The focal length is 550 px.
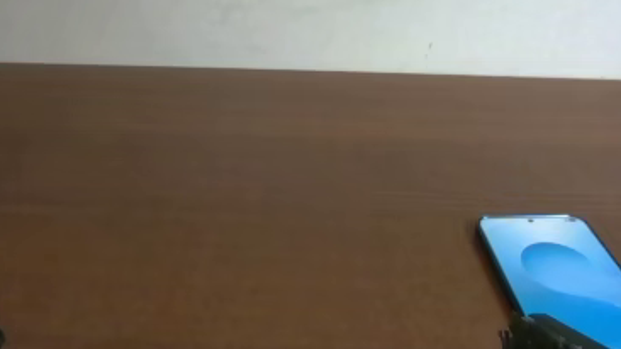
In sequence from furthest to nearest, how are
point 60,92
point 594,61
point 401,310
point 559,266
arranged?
point 594,61 > point 60,92 > point 559,266 > point 401,310

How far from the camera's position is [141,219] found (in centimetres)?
39.0

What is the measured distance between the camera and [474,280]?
359 mm

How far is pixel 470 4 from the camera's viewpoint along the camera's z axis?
0.58 meters

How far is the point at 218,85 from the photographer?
22.87 inches

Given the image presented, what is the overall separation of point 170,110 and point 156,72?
100 millimetres

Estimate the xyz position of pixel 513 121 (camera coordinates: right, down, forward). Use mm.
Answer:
(191, -52, 540)

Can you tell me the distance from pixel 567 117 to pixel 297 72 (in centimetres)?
27.7

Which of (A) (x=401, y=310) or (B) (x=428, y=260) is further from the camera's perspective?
(B) (x=428, y=260)

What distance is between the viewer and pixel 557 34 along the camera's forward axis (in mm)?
606

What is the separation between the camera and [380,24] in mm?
596

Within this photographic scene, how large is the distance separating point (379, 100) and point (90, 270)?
0.33 metres

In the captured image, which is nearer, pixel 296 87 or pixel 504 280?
pixel 504 280

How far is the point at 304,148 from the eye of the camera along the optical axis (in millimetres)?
482

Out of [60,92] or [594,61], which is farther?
[594,61]

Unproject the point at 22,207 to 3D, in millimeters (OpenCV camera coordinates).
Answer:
(-214, 25, 393)

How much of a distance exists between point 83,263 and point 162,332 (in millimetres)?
81

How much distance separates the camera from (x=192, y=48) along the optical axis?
0.61 metres

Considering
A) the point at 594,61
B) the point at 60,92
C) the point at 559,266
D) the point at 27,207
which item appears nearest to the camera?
the point at 559,266

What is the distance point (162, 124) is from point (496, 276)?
0.31 meters

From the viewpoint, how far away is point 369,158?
0.47 m

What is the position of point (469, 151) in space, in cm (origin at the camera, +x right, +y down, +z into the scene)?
(13.5, -2.0, 48.8)

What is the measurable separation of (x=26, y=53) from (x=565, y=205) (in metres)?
0.57
